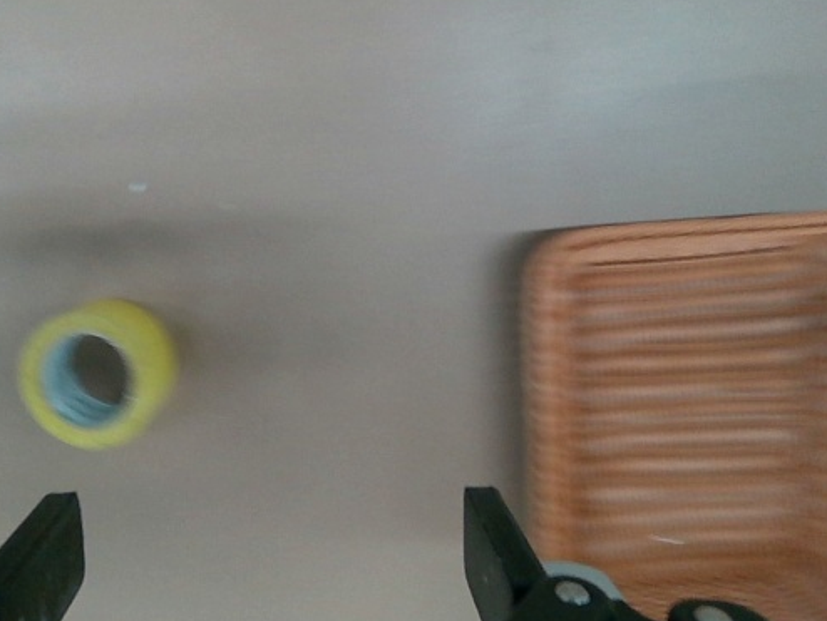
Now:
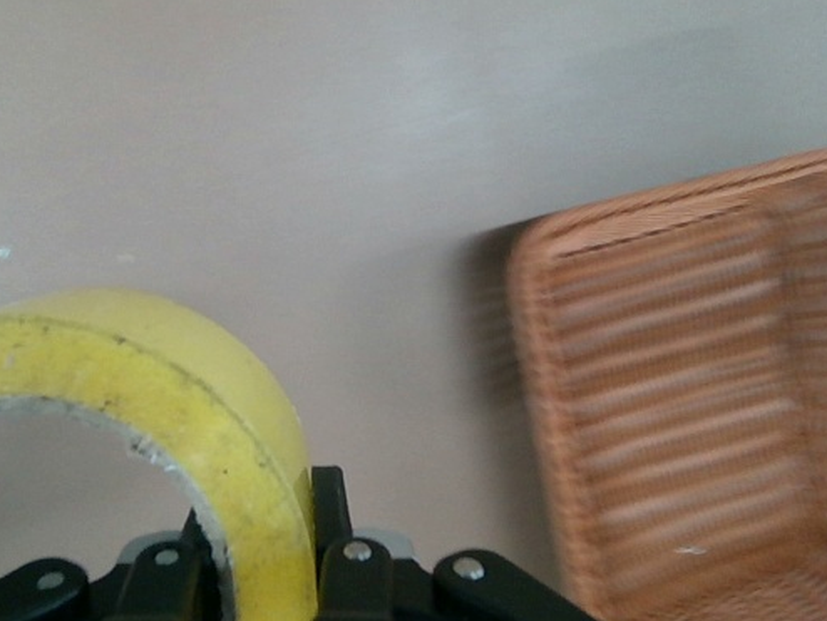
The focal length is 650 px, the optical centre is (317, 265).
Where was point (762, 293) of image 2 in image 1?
[787, 331]
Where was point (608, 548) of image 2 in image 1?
[585, 518]
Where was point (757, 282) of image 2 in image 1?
[784, 319]
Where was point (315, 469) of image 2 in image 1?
on the gripper
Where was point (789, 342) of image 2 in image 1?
[806, 380]
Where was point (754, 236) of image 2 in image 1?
[791, 278]
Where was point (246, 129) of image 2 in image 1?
[338, 117]
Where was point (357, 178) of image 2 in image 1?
[423, 169]
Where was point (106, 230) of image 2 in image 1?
[216, 182]
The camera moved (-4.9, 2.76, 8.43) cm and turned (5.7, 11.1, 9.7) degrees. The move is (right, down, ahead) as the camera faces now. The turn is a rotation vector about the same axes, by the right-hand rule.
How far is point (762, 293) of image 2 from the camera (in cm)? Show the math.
Match in image 1: (787, 331)
Lens distortion: small
Corrected for the turn = (787, 331) rotated by (-5.7, -11.1, -9.7) degrees = (629, 324)
Shift in x = 629 − 762 = -133 px
Pixels from centre = 629 − 317 = 312 px
Depth = (focal length × move right − pixels from centre × move ahead) / shift = (650 × (-4.9) − 312 × 8.43) / (-133) = (-3185 − 2630.16) / (-133) = -5815.16 / (-133) = 43.7 cm
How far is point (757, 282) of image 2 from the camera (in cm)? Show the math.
Match in image 1: (784, 319)
Lens distortion: small
Corrected for the turn = (784, 319) rotated by (-5.7, -11.1, -9.7) degrees = (625, 313)
Shift in x = 625 − 757 = -132 px
Pixels from centre = 625 − 317 = 308 px
Depth = (focal length × move right − pixels from centre × move ahead) / shift = (650 × (-4.9) − 308 × 8.43) / (-132) = (-3185 − 2596.44) / (-132) = -5781.44 / (-132) = 43.8 cm
